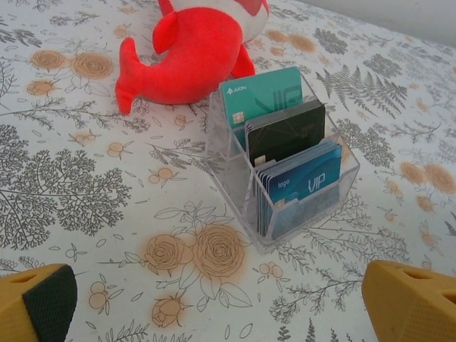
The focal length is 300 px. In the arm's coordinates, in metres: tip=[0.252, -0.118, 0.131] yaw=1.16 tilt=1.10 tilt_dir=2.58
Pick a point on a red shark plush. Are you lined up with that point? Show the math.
Red shark plush: pixel (205, 26)
Where the gripper would land if lowered straight down: (165, 331)
Error right in the image ≈ 0.005 m
Error up in the image ≈ 0.241 m
Image right, in the arm's axes = (cos(yaw), sin(yaw)) = (cos(1.16), sin(1.16)) = (0.399, 0.917)
Image up, in the arm's axes = (-sin(yaw), cos(yaw)) = (-0.917, 0.399)
Move = error right * image right + error up * image up = 0.005 * (0.399, 0.917) + 0.241 * (-0.917, 0.399) = (-0.219, 0.101) m
Goal = tip + move = (0.252, -0.118) + (-0.219, 0.101) = (0.033, -0.017) m
Distance to move = sqrt((-0.219)^2 + 0.101^2) = 0.241 m
Lined up (within 0.02 m)? 0.241 >= 0.02, so no
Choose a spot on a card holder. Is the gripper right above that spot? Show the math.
Card holder: pixel (227, 164)
Where the gripper would land if lowered straight down: (165, 331)
Error right in the image ≈ 0.034 m
Error up in the image ≈ 0.114 m
Image right, in the arm's axes = (cos(yaw), sin(yaw)) = (cos(1.16), sin(1.16)) = (0.399, 0.917)
Image up, in the arm's axes = (-sin(yaw), cos(yaw)) = (-0.917, 0.399)
Move = error right * image right + error up * image up = 0.034 * (0.399, 0.917) + 0.114 * (-0.917, 0.399) = (-0.091, 0.077) m
Goal = tip + move = (0.252, -0.118) + (-0.091, 0.077) = (0.161, -0.041) m
Distance to move = sqrt((-0.091)^2 + 0.077^2) = 0.119 m
Lined up (within 0.02 m)? 0.119 >= 0.02, so no
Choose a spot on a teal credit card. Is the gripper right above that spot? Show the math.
Teal credit card: pixel (264, 93)
Where the gripper would land if lowered straight down: (165, 331)
Error right in the image ≈ 0.059 m
Error up in the image ≈ 0.168 m
Image right, in the arm's axes = (cos(yaw), sin(yaw)) = (cos(1.16), sin(1.16)) = (0.399, 0.917)
Image up, in the arm's axes = (-sin(yaw), cos(yaw)) = (-0.917, 0.399)
Move = error right * image right + error up * image up = 0.059 * (0.399, 0.917) + 0.168 * (-0.917, 0.399) = (-0.131, 0.121) m
Goal = tip + move = (0.252, -0.118) + (-0.131, 0.121) = (0.121, 0.003) m
Distance to move = sqrt((-0.131)^2 + 0.121^2) = 0.178 m
Lined up (within 0.02 m)? 0.178 >= 0.02, so no
